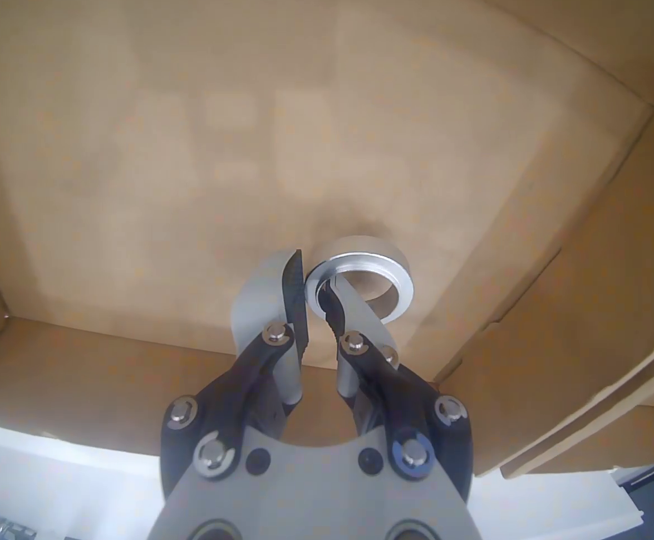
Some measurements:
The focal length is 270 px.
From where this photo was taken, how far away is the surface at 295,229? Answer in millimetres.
129
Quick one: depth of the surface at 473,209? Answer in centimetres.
13.0
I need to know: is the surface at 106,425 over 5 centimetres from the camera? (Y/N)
Y
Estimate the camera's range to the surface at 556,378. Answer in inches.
5.0
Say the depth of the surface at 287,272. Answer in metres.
0.121
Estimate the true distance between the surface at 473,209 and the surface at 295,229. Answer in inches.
3.4
